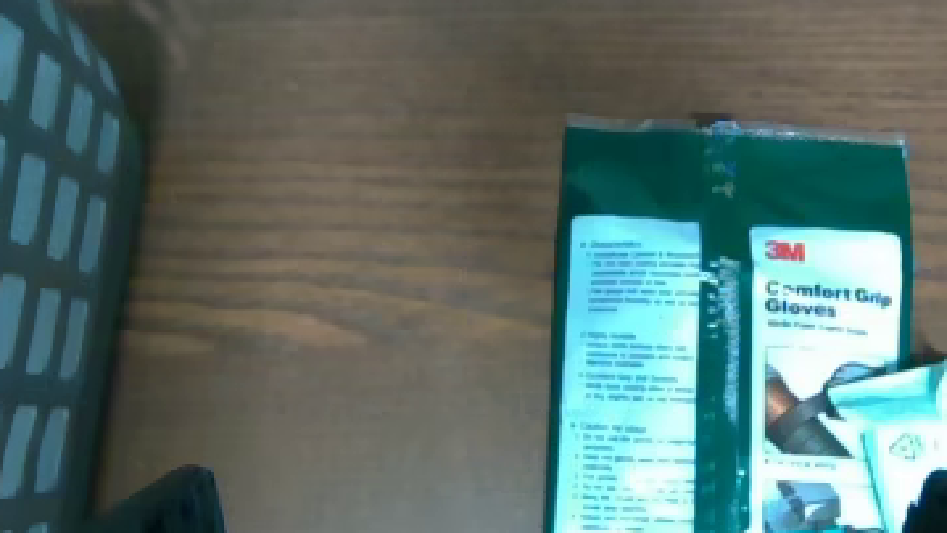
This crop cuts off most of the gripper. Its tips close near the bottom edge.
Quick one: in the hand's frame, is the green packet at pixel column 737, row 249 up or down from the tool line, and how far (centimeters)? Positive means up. -8.7
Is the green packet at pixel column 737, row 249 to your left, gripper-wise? no
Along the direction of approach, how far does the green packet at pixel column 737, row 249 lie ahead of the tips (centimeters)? 22.3
